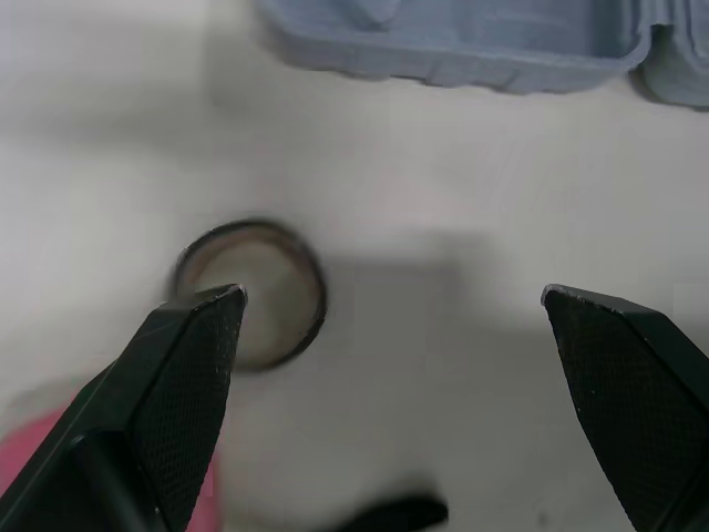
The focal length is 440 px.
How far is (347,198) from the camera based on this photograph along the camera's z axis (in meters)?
0.129

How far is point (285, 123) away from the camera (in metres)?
0.129

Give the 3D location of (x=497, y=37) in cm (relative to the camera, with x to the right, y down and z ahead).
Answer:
(4.7, -7.5, 14.3)

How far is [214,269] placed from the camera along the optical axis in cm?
12.0

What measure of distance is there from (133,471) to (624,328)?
7.8 centimetres

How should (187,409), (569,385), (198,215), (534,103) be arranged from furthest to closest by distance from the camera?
(534,103) → (198,215) → (569,385) → (187,409)

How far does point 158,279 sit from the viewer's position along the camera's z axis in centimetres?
11.7

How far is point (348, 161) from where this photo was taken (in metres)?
0.131

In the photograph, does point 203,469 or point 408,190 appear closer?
point 203,469

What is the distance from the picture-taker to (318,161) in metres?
0.129

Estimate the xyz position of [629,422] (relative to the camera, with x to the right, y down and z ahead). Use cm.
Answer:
(4.6, 2.6, 7.2)

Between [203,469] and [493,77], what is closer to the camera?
[203,469]

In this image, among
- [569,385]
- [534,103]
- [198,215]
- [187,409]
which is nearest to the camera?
[187,409]

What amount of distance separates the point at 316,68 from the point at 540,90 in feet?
0.239

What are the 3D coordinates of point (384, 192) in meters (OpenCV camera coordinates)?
(0.009, -0.022, 0.132)

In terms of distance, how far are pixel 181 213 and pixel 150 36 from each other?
0.180 feet

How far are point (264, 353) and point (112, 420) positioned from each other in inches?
2.43

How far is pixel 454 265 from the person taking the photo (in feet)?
0.435

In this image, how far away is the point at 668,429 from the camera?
0.063 meters

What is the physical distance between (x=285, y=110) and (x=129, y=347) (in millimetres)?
87

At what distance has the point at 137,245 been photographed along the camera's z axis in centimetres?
11.8

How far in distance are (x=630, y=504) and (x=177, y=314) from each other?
8.2cm

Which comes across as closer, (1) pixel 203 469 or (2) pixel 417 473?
(1) pixel 203 469
